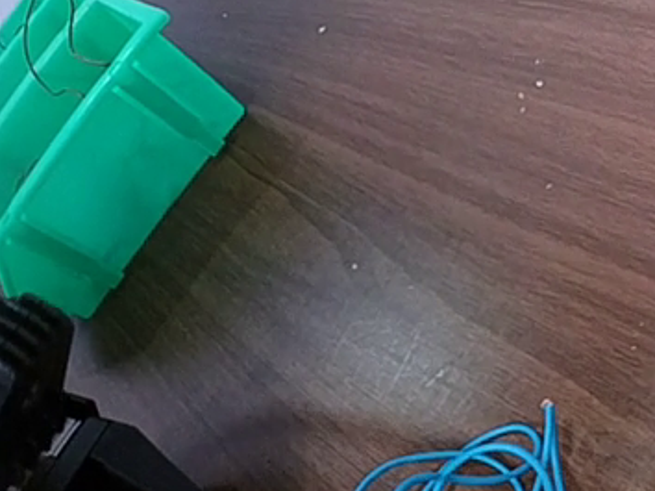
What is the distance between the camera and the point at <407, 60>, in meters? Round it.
approximately 0.28 meters
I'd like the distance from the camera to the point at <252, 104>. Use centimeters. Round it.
approximately 33 centimeters
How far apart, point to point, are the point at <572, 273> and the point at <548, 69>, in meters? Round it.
approximately 0.09 meters
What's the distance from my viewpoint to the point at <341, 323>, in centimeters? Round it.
approximately 23 centimeters
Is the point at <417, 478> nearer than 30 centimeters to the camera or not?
yes
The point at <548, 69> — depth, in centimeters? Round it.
approximately 23 centimeters
